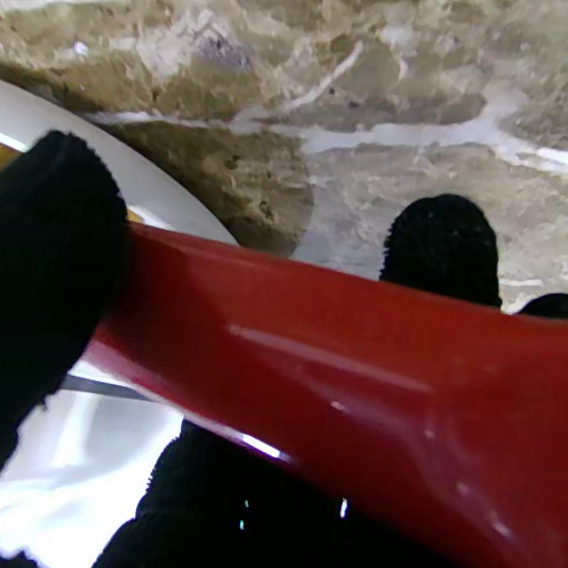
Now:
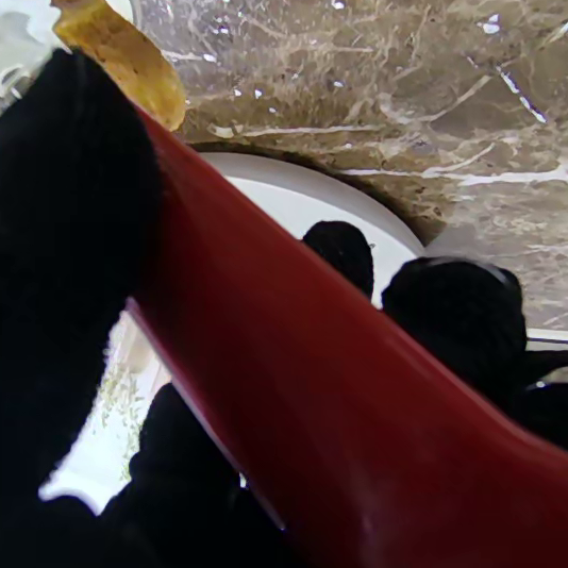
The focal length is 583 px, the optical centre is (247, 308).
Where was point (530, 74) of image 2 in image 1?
out of view
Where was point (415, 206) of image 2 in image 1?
[228, 198]
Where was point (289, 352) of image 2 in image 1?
moved
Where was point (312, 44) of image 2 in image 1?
out of view
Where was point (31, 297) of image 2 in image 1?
on the gripper
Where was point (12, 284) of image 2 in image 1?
on the gripper
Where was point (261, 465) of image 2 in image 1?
on the gripper
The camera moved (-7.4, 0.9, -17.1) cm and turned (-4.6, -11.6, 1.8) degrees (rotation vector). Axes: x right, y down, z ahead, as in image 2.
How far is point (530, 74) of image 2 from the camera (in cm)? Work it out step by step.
Same point in image 1: out of view, so can't triangulate
Depth by eye ~ 24.8 cm
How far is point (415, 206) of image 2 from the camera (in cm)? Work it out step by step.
Same point in image 1: (228, 198)
Lens distortion: small
Corrected for the turn = (228, 198) rotated by (4.6, 11.6, -1.8) degrees = (343, 145)
Disparity in x = 343 - 415 = -72 px
Pixels from centre = 343 - 247 = 96 px
Depth = (focal length * move right - pixels from centre * move ahead) / disparity = (583 * (-7.4) - 96 * (-17.1)) / (-72) = (-4314.2 - (-1641.6)) / (-72) = -2672.6 / (-72) = 37.1 cm
